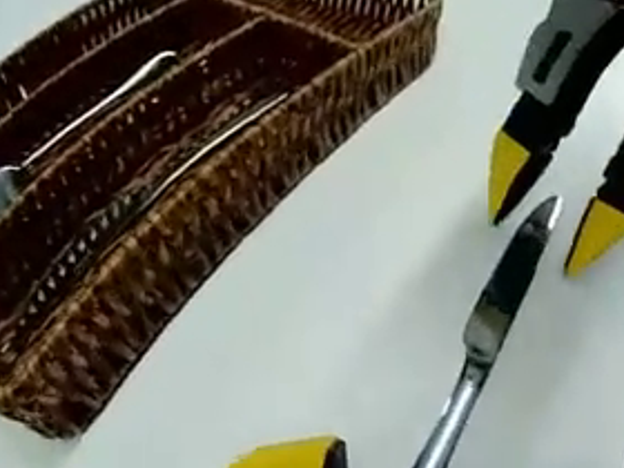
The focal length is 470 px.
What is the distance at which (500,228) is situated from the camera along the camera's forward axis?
22.9 cm

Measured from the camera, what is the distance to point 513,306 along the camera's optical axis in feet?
0.66

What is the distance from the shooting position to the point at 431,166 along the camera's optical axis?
10.17 inches

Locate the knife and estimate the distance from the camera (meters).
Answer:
[462, 408], 0.176 meters

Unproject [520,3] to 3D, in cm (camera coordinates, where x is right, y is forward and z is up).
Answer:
(18.8, 38.6, 22.8)

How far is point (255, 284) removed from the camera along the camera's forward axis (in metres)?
0.22

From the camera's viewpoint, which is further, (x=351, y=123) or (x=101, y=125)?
(x=351, y=123)

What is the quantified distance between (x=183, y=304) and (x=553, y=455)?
17.7 centimetres

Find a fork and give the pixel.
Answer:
(5,183)

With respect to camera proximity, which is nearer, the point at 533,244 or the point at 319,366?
the point at 319,366

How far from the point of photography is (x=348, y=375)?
192 mm

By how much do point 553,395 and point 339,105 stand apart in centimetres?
18.4

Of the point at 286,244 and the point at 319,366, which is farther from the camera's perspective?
the point at 286,244

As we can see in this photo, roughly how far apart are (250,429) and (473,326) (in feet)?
0.35

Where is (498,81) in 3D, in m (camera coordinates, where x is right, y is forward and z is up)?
(0.129, 0.306, 0.111)

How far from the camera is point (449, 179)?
0.824ft

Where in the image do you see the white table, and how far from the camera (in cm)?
(310, 353), 19.9 cm

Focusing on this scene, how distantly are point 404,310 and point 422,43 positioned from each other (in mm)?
185

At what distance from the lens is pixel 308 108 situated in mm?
232

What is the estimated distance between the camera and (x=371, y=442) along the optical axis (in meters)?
0.17
